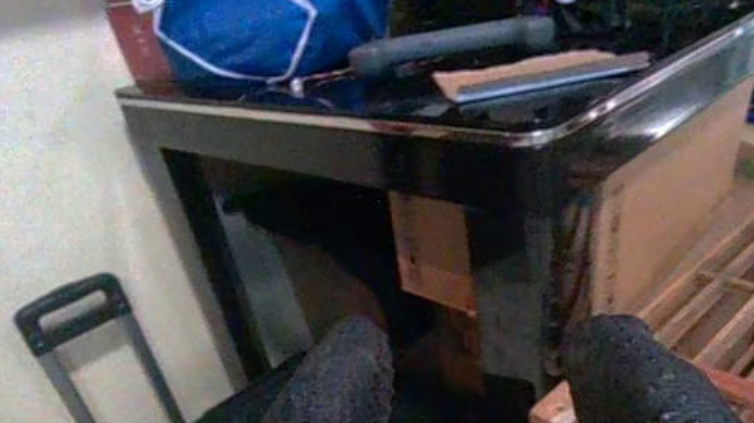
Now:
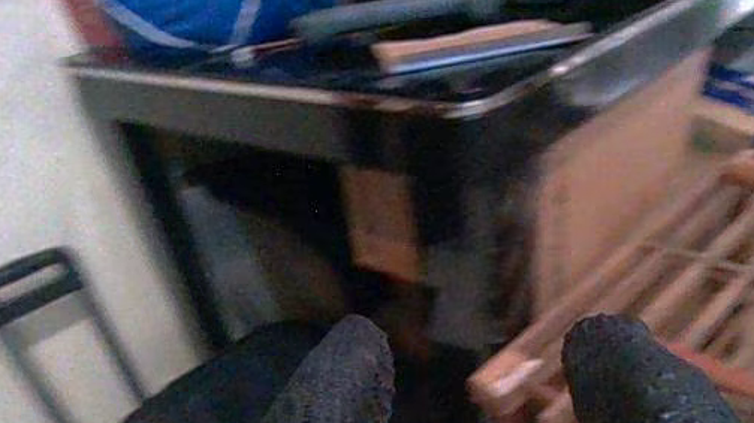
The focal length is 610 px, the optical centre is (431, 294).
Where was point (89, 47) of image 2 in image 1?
[141, 78]
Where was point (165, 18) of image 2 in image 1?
[216, 52]
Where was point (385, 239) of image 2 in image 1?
[431, 267]
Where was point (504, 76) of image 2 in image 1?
[564, 105]
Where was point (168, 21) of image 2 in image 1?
[219, 55]
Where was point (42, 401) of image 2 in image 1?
out of view
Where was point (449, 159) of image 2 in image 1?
[509, 188]
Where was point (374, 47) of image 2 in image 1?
[429, 77]
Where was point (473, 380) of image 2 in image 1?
[530, 413]
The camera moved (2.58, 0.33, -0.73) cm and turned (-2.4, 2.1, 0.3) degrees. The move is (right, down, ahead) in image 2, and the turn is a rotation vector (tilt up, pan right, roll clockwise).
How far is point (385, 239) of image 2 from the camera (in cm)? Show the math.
Same point in image 1: (431, 267)
Lens distortion: small
Without the rotation = (431, 267) rotated by (2.4, -2.1, -0.3) degrees = (408, 241)
Disparity in x = 408 − 385 = 23 px
Pixels from centre = 408 − 431 = -23 px
Depth = (focal length × move right − pixels from centre × move ahead) ÷ disparity = (610 × 2.58 − (-23) × (-0.73)) ÷ 23 = (1573.8 − 16.79) ÷ 23 = 1557.01 ÷ 23 = 67.7 cm
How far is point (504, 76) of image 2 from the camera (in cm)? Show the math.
Same point in image 1: (564, 105)
Lens distortion: small
Without the rotation = (564, 105) rotated by (2.4, -2.1, -0.3) degrees = (541, 77)
Disparity in x = 541 − 504 = 37 px
Pixels from centre = 541 − 431 = 110 px
Depth = (focal length × move right − pixels from centre × move ahead) ÷ disparity = (610 × 2.58 − 110 × (-0.73)) ÷ 37 = (1573.8 − (-80.3)) ÷ 37 = 1654.1 ÷ 37 = 44.7 cm
